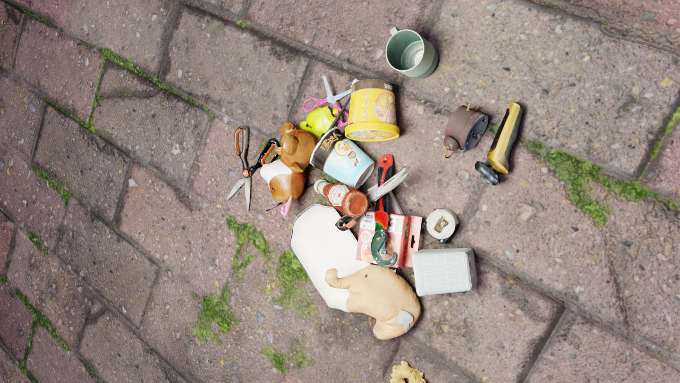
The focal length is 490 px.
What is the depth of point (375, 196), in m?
1.053
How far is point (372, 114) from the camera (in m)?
1.009
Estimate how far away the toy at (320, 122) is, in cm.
117.8
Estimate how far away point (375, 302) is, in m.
1.020
